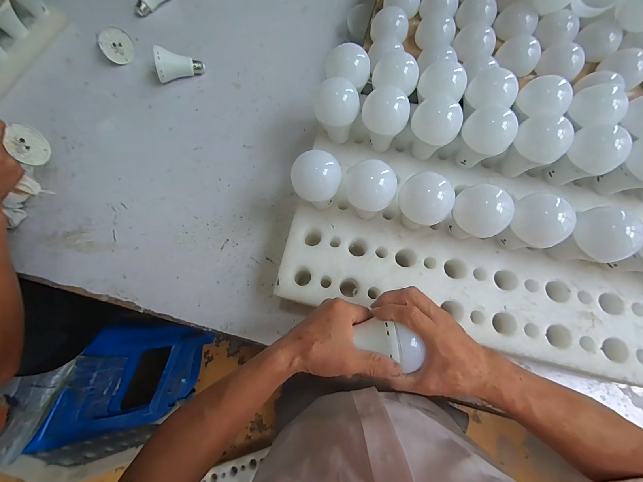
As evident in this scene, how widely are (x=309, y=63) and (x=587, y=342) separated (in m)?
0.696

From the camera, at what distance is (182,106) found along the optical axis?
59.2 cm

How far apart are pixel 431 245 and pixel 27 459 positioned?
88.3 centimetres

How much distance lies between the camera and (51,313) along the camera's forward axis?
460 millimetres

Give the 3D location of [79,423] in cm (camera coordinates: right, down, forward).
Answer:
(-56.4, 42.6, 64.7)

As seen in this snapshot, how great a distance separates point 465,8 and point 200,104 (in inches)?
21.14

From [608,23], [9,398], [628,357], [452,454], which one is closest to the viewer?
[452,454]

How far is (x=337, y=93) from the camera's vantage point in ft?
1.267

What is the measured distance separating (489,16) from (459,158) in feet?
0.898

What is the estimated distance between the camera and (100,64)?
2.063 ft

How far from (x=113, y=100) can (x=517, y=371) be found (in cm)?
85.4

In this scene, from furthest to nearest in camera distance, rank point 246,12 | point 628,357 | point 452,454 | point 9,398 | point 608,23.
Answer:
point 246,12 > point 9,398 > point 608,23 > point 628,357 > point 452,454

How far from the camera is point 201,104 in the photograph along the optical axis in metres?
0.591

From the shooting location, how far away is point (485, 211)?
336 mm

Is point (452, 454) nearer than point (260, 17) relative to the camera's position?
Yes

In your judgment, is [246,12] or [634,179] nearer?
[634,179]

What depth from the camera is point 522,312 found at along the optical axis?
1.230ft

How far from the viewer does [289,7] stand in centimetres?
68.4

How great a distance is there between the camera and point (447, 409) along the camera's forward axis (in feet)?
1.463

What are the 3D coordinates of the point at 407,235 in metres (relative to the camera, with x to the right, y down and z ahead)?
(0.127, -0.008, 0.410)

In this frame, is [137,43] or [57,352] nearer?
[57,352]

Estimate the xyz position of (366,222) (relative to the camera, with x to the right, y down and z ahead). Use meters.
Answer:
(0.067, -0.027, 0.420)

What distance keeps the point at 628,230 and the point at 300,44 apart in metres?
0.677
